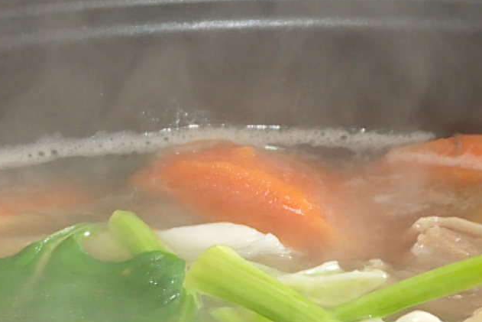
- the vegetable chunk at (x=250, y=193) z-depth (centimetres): 45
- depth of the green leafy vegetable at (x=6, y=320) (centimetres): 37
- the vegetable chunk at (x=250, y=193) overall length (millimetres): 50
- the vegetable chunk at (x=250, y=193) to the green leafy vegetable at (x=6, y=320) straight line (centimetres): 9
